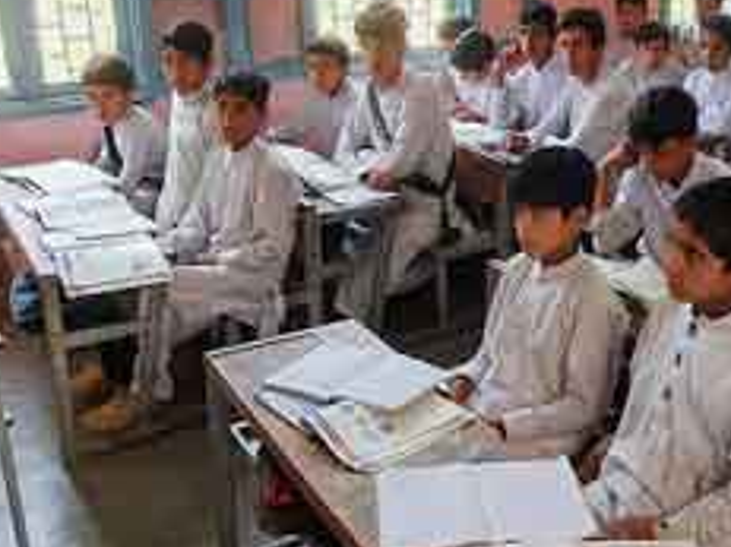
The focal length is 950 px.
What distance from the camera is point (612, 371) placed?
205 centimetres

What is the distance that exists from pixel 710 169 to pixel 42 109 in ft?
10.9

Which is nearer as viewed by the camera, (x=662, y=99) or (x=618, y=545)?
(x=618, y=545)

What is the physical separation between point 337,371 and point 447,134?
2.24m

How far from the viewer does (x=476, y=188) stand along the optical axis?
4.42m

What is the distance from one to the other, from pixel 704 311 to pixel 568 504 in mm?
447

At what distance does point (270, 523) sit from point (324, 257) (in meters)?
1.77

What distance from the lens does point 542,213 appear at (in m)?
1.98

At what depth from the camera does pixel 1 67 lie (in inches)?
187

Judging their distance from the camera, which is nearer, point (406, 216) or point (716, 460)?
point (716, 460)

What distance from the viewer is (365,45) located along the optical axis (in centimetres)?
441

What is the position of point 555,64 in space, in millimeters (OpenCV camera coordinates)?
(1095, -1192, 5230)

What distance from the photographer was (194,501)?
3.10 meters

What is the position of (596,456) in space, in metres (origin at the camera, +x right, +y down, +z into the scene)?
(0.51, 0.40, 2.04)

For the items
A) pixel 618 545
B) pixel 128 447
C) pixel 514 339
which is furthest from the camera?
pixel 128 447

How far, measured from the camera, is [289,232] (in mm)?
3505

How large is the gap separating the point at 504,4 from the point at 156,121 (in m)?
2.49

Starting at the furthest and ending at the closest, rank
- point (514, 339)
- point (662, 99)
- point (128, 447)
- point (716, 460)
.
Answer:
point (128, 447) → point (662, 99) → point (514, 339) → point (716, 460)

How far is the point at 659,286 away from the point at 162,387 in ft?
6.13

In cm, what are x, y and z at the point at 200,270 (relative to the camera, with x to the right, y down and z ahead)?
(-55, -2, 345)

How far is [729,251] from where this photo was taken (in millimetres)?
1587

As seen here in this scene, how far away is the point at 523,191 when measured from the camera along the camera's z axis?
2.01 metres

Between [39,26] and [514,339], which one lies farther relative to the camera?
[39,26]
